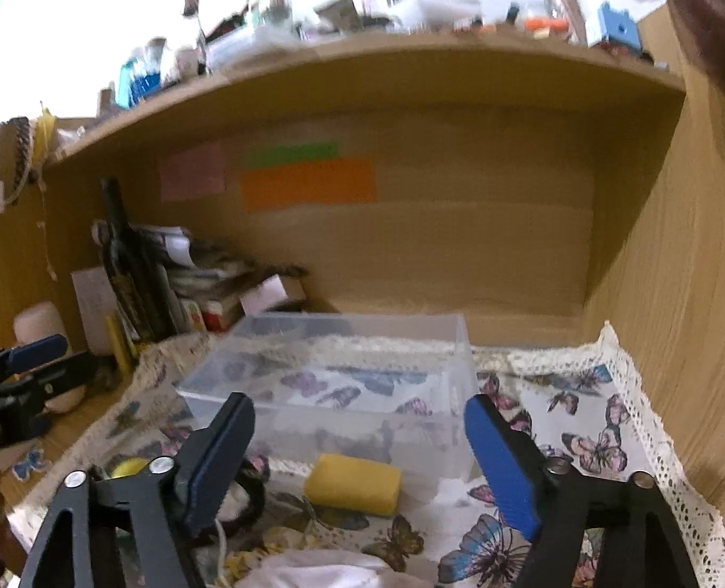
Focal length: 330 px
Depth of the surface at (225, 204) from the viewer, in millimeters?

481mm

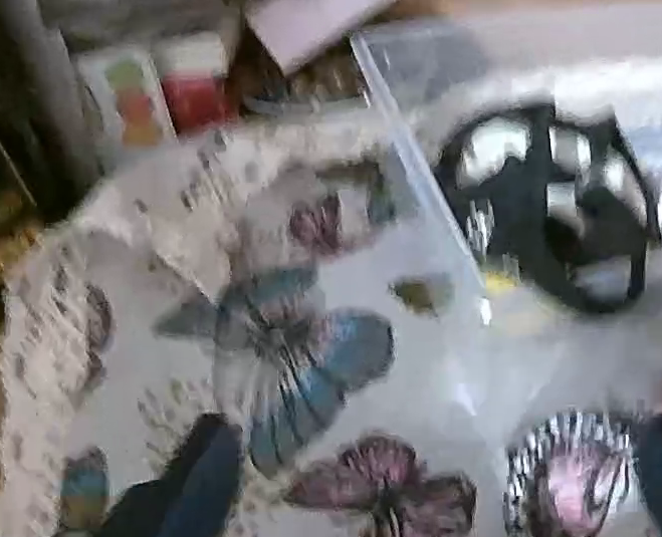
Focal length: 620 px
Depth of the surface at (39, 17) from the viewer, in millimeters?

209mm

